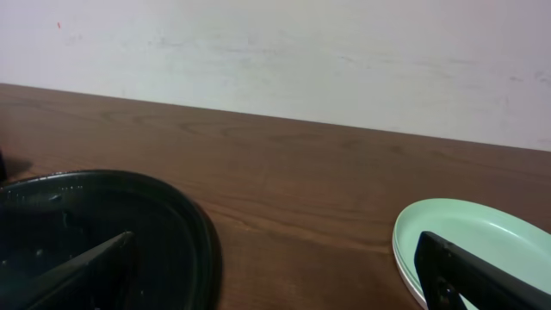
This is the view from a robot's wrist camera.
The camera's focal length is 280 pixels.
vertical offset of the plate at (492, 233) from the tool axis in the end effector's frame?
14.9 cm down.
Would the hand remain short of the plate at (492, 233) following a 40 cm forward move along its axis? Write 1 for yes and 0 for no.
0
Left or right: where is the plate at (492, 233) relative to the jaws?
Right.
